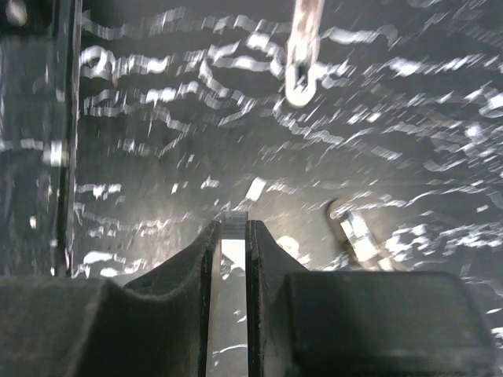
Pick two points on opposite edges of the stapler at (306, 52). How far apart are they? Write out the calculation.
Actual size ≈ 3.3 cm
Opposite edges: (286, 51), (318, 54)
Size in the image = √((318 - 286)² + (54 - 51)²) = 32 px
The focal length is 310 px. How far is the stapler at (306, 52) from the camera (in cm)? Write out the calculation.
Depth = focal length · actual size / size in the image = 310 · 3.3 / 32 = 32.0 cm
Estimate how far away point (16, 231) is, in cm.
29.3
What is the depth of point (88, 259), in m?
0.29
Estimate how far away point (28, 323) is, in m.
0.03
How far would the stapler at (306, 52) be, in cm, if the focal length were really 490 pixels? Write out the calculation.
Depth = focal length · actual size / size in the image = 490 · 3.3 / 32 = 50.5 cm
